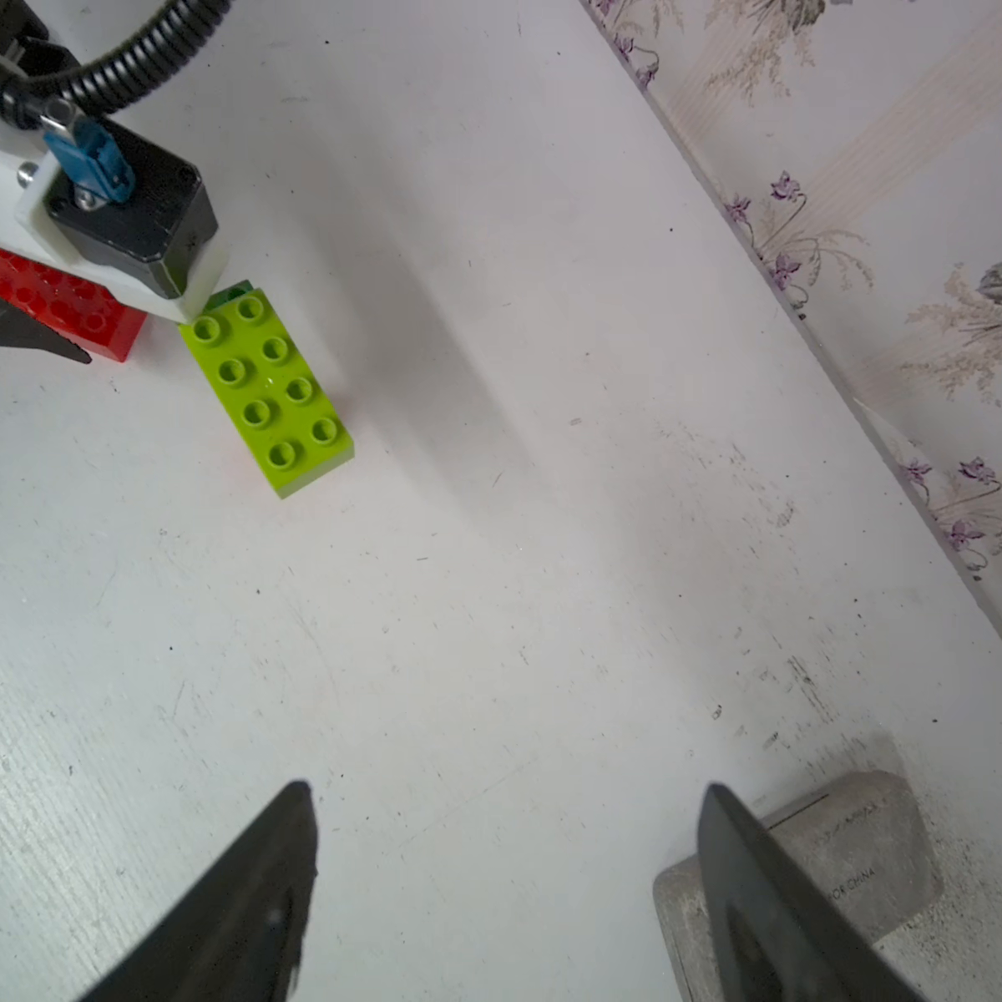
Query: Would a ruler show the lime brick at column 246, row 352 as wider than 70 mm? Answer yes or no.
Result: no
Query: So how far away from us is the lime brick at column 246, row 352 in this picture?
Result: About 20.6 cm from the camera.
